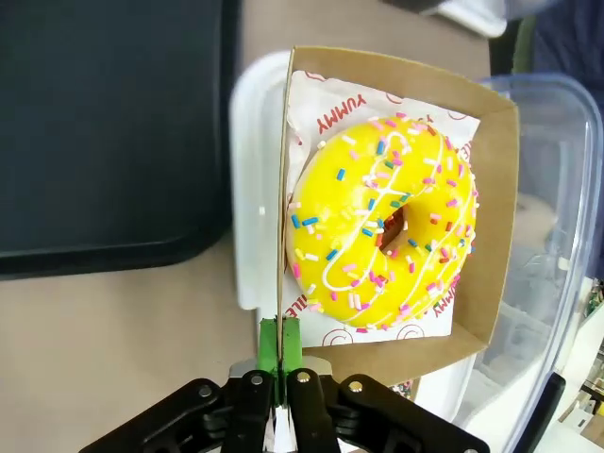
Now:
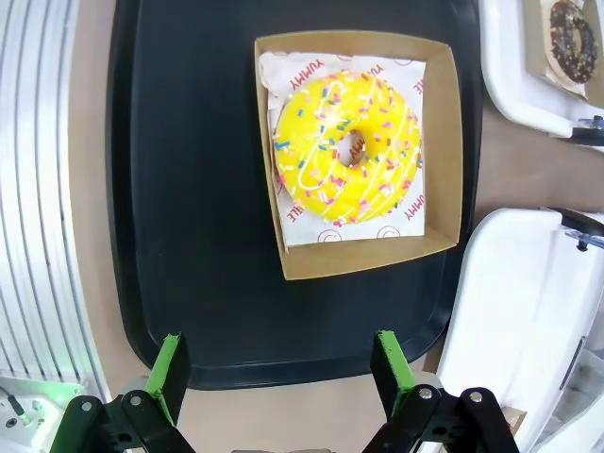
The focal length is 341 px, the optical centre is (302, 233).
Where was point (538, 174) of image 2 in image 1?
[361, 37]
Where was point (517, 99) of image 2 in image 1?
out of view
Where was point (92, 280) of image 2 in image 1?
out of view
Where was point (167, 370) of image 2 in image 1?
on the gripper
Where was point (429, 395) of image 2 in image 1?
on the gripper
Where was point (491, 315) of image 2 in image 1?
hidden
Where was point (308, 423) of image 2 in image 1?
[91, 345]
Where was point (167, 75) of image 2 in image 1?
out of view
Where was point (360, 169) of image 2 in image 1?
moved
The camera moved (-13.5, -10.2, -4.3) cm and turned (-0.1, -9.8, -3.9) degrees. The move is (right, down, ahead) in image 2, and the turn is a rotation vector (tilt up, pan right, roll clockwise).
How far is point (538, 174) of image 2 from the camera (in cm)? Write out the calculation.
In image 1: (361, 37)
Lens distortion: too large to triangulate
Estimated depth ≈ 28.3 cm
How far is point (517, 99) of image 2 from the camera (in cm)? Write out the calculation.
In image 1: out of view, so can't triangulate
Estimated depth ≈ 24.2 cm
